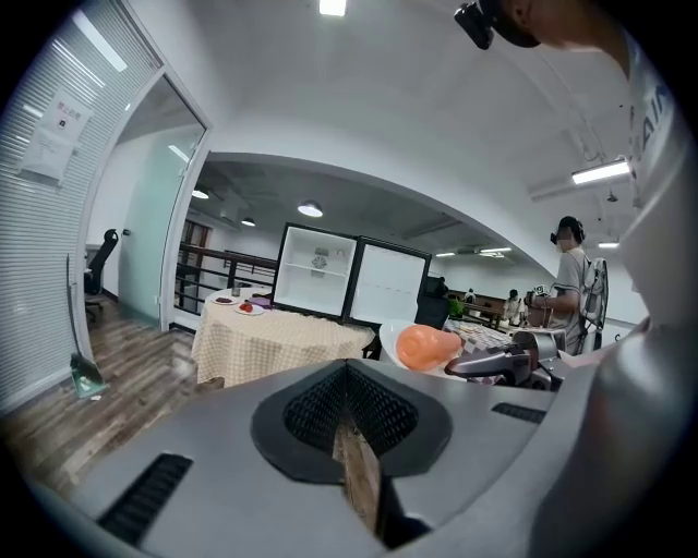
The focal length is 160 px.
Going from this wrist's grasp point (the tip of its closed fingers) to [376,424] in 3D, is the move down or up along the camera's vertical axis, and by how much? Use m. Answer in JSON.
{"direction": "down", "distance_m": 0.025}

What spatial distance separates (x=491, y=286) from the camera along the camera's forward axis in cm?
451.1

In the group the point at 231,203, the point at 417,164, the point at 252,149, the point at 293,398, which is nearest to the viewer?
the point at 293,398

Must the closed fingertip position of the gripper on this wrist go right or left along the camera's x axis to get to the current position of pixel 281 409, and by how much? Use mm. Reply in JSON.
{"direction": "left", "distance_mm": 34}

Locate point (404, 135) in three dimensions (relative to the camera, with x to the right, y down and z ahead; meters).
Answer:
(0.668, -1.717, 1.539)

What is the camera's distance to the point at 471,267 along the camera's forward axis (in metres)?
5.128

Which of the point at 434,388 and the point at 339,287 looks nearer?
the point at 434,388

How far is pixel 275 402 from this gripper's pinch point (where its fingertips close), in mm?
66

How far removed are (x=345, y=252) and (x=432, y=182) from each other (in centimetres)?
152.9

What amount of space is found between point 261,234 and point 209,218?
6.036 ft

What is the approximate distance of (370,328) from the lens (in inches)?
33.61

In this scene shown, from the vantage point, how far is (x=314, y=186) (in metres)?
3.444

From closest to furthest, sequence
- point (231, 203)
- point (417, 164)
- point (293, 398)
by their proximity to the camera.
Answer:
point (293, 398), point (417, 164), point (231, 203)

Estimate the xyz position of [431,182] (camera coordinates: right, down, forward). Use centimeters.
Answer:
(97.1, -113.0, 164.0)

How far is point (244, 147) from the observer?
1.330 m

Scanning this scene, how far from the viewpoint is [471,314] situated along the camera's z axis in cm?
273.1

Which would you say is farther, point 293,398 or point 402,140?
point 402,140

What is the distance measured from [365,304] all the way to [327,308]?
22.6cm

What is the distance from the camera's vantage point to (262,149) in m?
1.368

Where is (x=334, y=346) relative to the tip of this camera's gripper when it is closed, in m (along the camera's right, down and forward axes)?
(-0.060, 0.200, 0.485)

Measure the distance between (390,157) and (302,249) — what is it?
150.6cm

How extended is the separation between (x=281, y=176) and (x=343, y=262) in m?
3.366

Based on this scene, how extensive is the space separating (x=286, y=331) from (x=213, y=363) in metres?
0.353

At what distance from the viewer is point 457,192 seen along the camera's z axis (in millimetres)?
1695

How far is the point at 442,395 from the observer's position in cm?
5.9

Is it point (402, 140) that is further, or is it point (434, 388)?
point (402, 140)

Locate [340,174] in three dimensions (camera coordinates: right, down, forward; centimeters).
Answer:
(-7.9, -114.1, 162.1)
